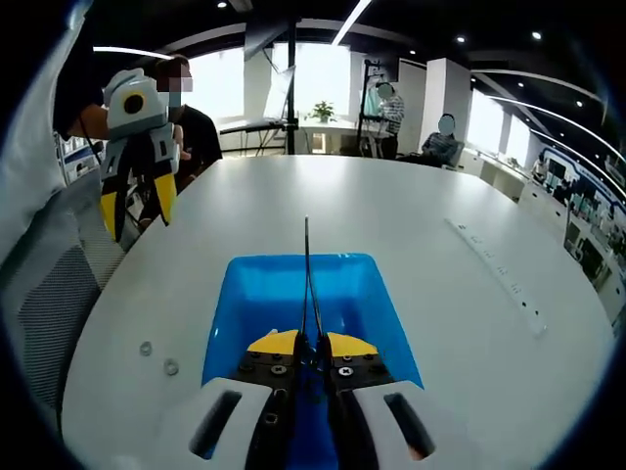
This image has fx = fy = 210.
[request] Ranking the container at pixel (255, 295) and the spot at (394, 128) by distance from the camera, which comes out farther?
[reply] The spot at (394, 128) is further.
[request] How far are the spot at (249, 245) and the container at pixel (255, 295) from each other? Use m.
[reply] My estimate is 0.101m.
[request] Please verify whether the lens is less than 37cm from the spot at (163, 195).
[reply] Yes.
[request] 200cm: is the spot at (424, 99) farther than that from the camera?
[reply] Yes.
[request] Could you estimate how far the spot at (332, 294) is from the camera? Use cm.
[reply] About 19.1cm from the camera.
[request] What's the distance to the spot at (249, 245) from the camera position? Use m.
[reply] Looks like 0.266m.
